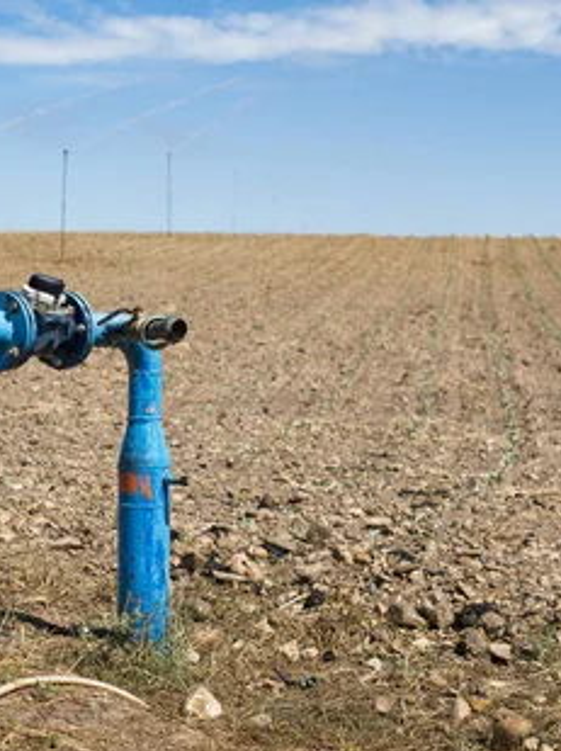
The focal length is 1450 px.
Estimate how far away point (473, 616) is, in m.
5.355
